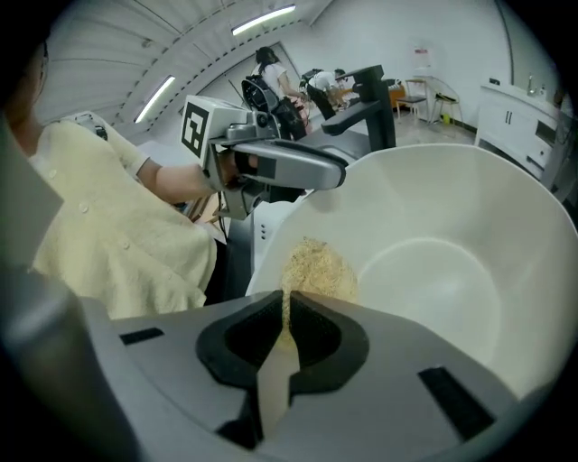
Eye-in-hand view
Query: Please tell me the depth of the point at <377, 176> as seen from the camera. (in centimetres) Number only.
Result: 12.8
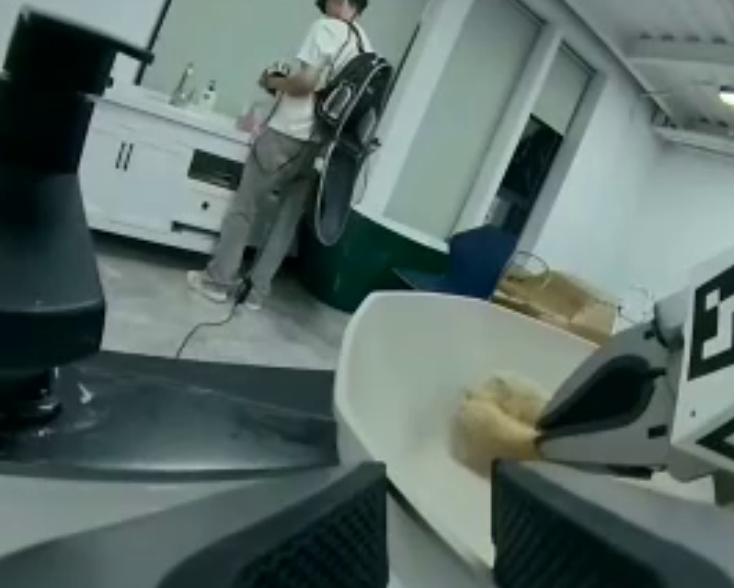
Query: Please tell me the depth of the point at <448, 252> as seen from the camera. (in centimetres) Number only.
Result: 235.8
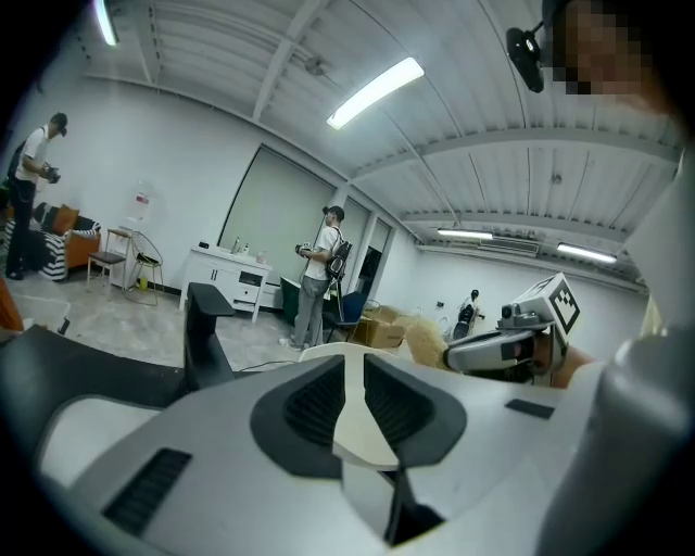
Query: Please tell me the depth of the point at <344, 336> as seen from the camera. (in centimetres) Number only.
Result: 264.8
